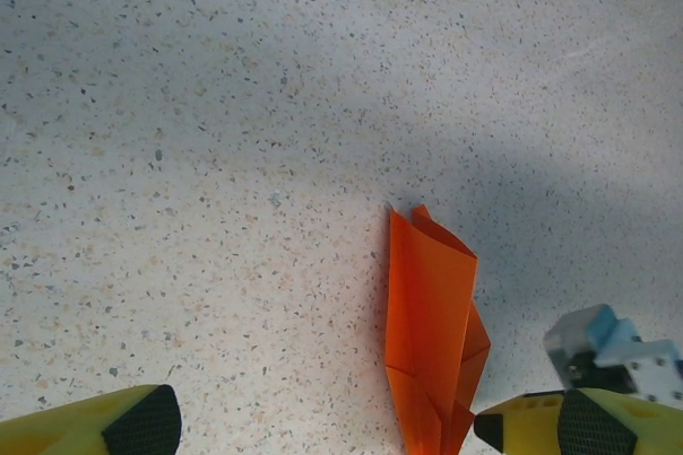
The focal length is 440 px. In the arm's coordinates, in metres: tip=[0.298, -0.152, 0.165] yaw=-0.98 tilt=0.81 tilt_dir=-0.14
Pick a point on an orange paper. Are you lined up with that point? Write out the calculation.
Orange paper: at (438, 343)
Spot straight below the gripper: (193, 341)
Gap right in the image ≈ 0.133 m
Gap up in the image ≈ -0.006 m
Image right, in the arm's axes = (cos(yaw), sin(yaw)) = (cos(-0.98), sin(-0.98)) = (0.557, -0.830)
Image up, in the arm's axes = (-sin(yaw), cos(yaw)) = (0.830, 0.557)
Move = gap right × image right + gap up × image up = 0.133 × (0.557, -0.830) + (-0.006) × (0.830, 0.557) = (0.069, -0.114) m
Goal = tip + move = (0.298, -0.152) + (0.069, -0.114) = (0.367, -0.266) m
Distance to move = √(0.069² + (-0.114)²) = 0.133 m
Lined up (within 0.02 m)? 0.133 ≥ 0.02, so no
